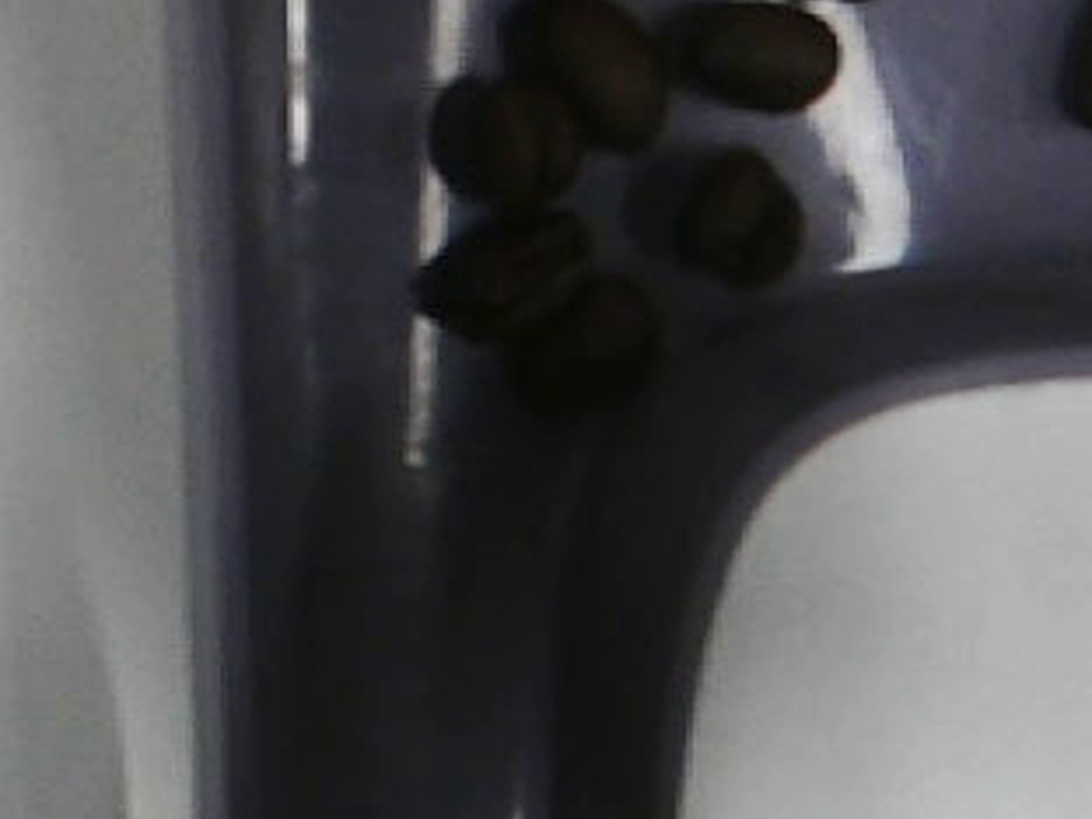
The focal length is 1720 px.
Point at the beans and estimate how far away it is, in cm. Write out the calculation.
Location: (621, 75)
Opposite edges: (532, 2), (658, 128)
Size in pixels = sqrt((658 - 532)^2 + (128 - 2)^2) = 178 px
Actual size ≈ 1.2 cm
Distance from the camera = focal length * actual size / size in pixels = 1720 * 1.2 / 178 = 11.6 cm
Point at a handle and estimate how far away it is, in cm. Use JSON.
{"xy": [393, 701], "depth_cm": 12.7}
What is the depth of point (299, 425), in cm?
12.0
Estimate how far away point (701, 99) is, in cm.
11.9
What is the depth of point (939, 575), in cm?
13.4
